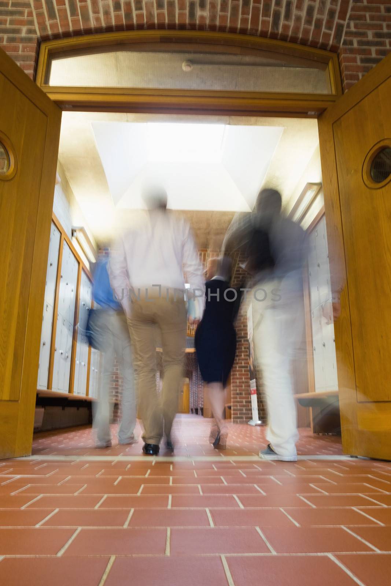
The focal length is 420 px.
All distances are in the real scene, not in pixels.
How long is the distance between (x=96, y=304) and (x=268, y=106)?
187cm

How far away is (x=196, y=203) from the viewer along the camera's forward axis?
21.7 feet

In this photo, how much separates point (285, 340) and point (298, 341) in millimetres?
91

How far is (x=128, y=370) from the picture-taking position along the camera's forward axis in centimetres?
316

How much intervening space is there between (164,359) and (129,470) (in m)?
0.78

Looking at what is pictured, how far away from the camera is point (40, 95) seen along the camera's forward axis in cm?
266

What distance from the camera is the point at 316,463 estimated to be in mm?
2090

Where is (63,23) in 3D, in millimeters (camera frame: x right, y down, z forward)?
(-887, -1819, 2818)

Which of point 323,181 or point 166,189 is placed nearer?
point 323,181

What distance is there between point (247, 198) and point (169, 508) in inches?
226

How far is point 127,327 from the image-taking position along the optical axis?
3.14 m

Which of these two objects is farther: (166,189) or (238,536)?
(166,189)

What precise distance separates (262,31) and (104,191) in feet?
13.1

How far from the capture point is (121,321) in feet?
10.1

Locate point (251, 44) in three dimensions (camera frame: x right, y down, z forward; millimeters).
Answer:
(399, -1756, 2953)

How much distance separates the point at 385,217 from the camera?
233 centimetres

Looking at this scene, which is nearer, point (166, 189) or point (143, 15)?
point (143, 15)

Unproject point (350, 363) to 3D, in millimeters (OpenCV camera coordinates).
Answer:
(890, 406, 2406)

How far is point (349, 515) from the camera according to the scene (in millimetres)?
1148

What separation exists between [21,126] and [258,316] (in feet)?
5.86

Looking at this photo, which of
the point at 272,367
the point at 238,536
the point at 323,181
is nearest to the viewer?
the point at 238,536

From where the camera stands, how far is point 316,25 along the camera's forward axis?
9.52ft

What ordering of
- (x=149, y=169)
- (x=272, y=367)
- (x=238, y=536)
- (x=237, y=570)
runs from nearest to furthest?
(x=237, y=570), (x=238, y=536), (x=272, y=367), (x=149, y=169)
